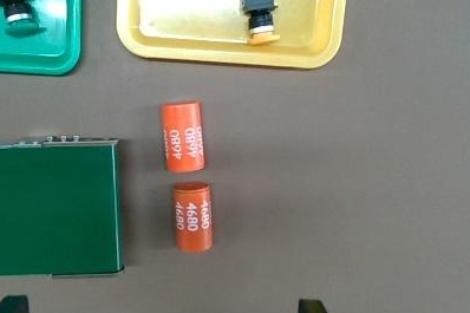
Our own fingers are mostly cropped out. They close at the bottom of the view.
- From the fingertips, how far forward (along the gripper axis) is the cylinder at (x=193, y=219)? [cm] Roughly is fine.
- About 38 centimetres.
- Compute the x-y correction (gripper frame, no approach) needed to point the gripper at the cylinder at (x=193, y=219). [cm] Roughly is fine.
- Right by 1 centimetre, then down by 8 centimetres.
